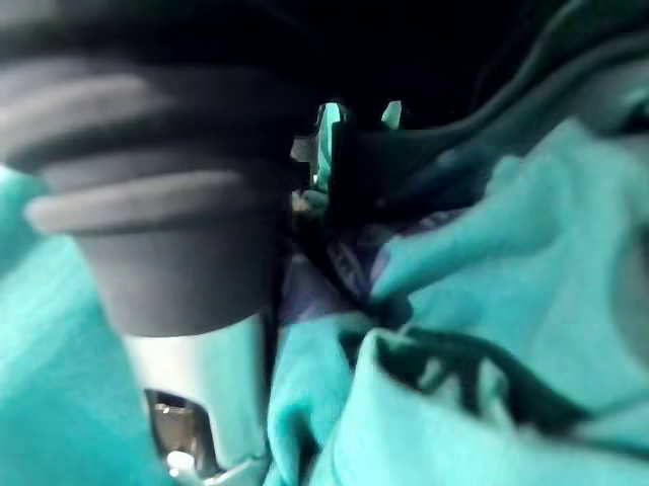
[request] How much distance separates the camera from the point at [245, 78]?
A. 87 millimetres B. 58 millimetres
[reply] A
[request] Does the point at [177, 83] appear closer to the camera than the point at [565, 201] in this picture?
A. Yes B. No
[reply] B
[request] If you stretched a string from the point at [177, 83] straight to the point at [133, 216], how long would it be?
A. 50 millimetres B. 32 millimetres C. 80 millimetres D. 126 millimetres
[reply] A
[request] is the point at [128, 217] closer than 89 millimetres to the camera
A. No B. Yes
[reply] B
[request] Pick the farther one: the point at [152, 92] or the point at [133, 216].
A. the point at [152, 92] B. the point at [133, 216]
[reply] A
[request] What's the z-distance of the point at [48, 35] from the camera?
A. 45 millimetres B. 80 millimetres C. 140 millimetres
[reply] B
